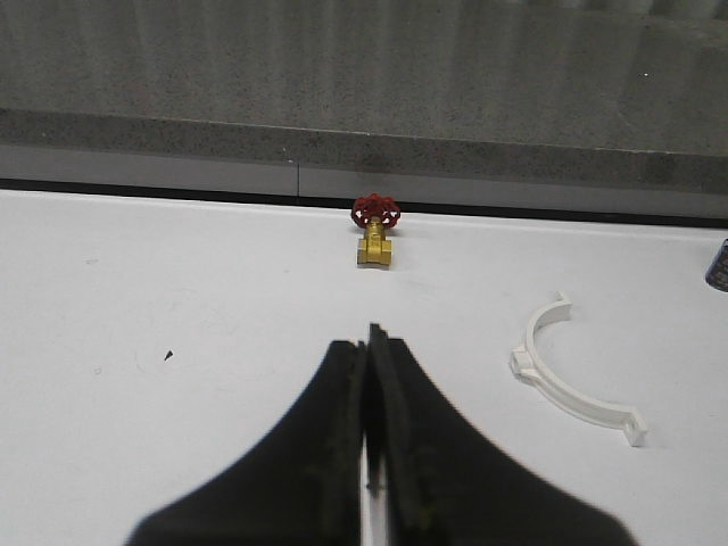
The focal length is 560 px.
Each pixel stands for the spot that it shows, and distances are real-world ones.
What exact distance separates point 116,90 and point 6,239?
0.193 metres

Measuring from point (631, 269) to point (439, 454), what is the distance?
1.887ft

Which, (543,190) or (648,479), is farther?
(543,190)

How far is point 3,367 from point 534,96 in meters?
0.613

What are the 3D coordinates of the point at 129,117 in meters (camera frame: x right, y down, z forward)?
(-0.239, -0.132, 0.569)

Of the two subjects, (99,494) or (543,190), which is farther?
(543,190)

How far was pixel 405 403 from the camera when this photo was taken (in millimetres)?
92

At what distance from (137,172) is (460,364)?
1.331ft

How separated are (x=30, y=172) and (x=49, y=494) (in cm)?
39.6

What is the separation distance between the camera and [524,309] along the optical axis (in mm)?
524

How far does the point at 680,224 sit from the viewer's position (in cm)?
65.8

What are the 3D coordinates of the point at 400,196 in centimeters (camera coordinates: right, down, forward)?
(4.1, -5.9, 63.4)

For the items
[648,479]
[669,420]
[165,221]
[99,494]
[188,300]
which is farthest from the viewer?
[165,221]

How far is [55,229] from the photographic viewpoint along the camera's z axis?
57.2 centimetres

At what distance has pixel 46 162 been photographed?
611mm

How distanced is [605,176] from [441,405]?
1.901ft

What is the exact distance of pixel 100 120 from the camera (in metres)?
0.572

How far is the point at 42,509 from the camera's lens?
34.5 centimetres

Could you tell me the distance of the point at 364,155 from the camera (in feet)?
1.956

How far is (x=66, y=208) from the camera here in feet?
1.979

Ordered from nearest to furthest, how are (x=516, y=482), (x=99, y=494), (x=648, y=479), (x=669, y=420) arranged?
1. (x=516, y=482)
2. (x=99, y=494)
3. (x=648, y=479)
4. (x=669, y=420)

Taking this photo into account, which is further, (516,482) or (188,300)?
(188,300)

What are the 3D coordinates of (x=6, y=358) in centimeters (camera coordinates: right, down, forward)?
(-27.8, 8.6, 43.6)
